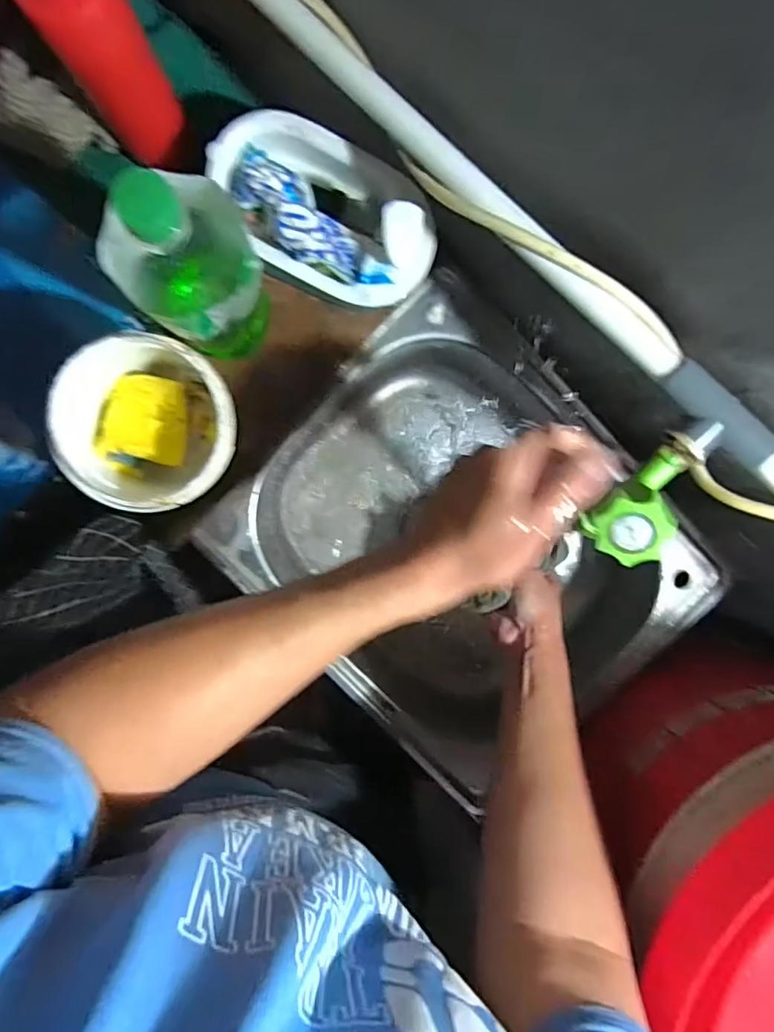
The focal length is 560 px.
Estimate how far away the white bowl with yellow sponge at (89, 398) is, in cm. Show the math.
Edges: (44, 422), (237, 422)
Actual size: about 16.1 cm
Size in pixels = 237 - 44 = 193 px
Depth = focal length * actual size / size in pixels = 560 * 16.1 / 193 = 46.7 cm
